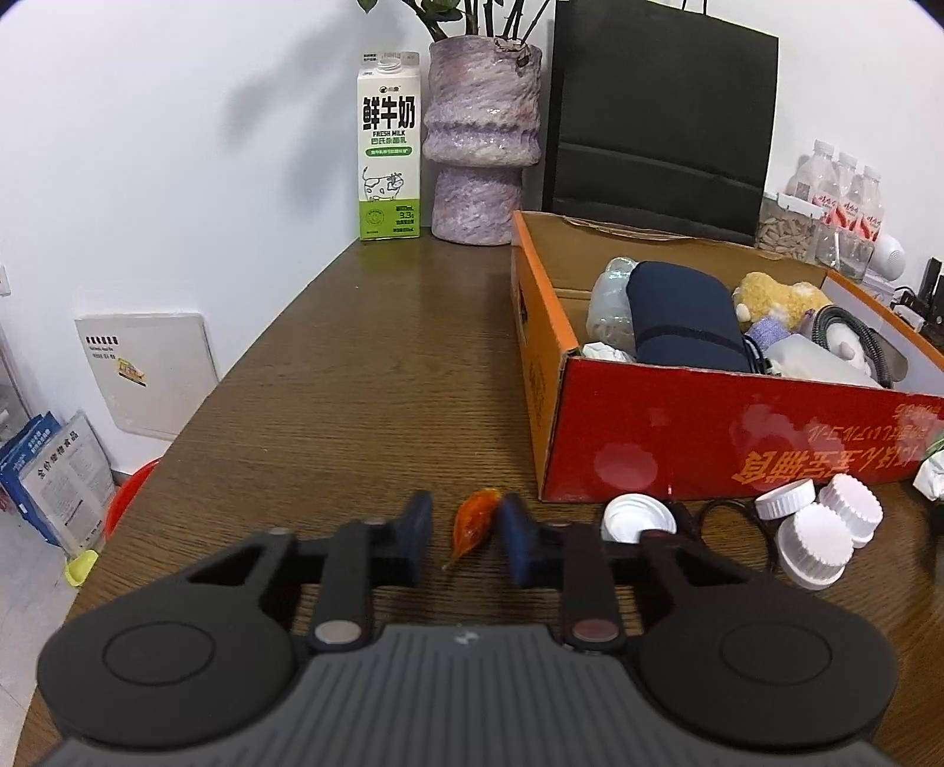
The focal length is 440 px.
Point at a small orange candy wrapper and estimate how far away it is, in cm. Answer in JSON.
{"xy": [473, 515], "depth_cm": 16.4}
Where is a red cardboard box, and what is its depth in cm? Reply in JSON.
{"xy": [709, 436], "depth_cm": 15.1}
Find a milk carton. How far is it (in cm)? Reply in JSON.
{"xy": [387, 148], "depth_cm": 43.4}
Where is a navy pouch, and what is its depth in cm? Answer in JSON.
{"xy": [685, 320], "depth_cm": 21.4}
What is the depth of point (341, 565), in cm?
8.0
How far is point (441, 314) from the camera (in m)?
0.328
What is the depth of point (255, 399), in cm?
23.3
